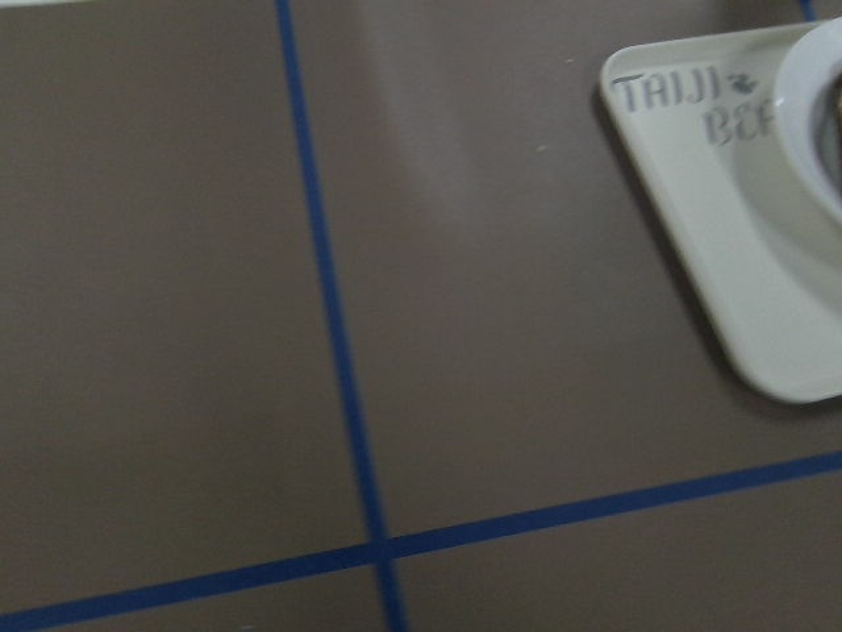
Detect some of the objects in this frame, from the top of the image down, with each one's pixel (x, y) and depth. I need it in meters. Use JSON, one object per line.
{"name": "white rectangular tray", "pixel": [695, 116], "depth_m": 0.409}
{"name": "white bowl", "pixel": [808, 134], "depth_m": 0.394}

